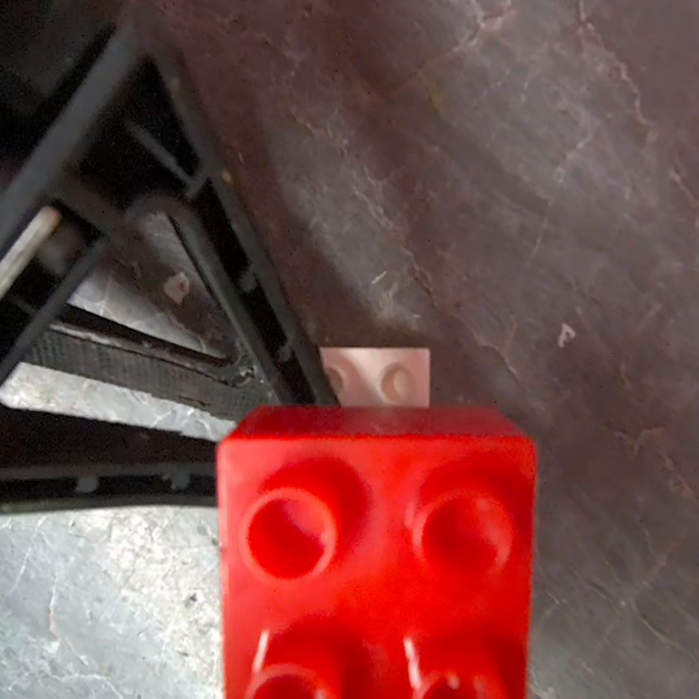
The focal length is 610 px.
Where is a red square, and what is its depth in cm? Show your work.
Pixel: (379, 506)
Edge pixels: (224, 584), (530, 586)
Size in the image = √((530 − 224)² + (586 − 584)²) = 306 px
True size ≈ 3.1 cm
Distance from the camera = focal length × true size / size in the image = 610 × 3.1 / 306 = 6.2 cm
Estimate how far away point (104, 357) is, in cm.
13.4
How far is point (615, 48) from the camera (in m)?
0.16
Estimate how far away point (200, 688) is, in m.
0.17
